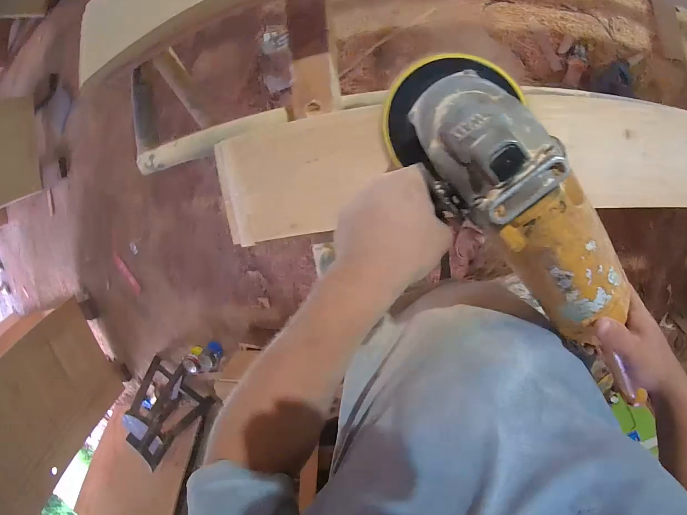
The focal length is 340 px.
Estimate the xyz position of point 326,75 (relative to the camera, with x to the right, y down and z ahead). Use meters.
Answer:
(-0.030, -0.238, 0.404)

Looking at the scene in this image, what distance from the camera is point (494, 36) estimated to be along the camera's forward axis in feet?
3.002

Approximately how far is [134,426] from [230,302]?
0.812m

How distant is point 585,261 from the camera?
24.4cm

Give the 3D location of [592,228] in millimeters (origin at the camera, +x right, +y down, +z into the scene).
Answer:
(217, -30, 244)

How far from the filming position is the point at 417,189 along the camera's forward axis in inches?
10.67

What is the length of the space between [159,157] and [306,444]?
53.9 centimetres

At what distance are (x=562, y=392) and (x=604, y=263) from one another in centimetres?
12.7

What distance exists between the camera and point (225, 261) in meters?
1.484

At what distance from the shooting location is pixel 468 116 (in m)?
0.259

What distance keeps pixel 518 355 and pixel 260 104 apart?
117.8cm

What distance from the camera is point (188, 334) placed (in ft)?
5.563

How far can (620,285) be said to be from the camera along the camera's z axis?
0.829 feet

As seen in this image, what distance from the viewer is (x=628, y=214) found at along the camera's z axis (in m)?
1.077

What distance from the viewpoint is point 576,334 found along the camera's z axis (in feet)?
0.907

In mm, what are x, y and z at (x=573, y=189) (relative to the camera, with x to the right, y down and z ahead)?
(190, -62, 235)

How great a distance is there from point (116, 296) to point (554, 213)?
82.48 inches

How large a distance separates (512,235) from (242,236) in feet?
1.178
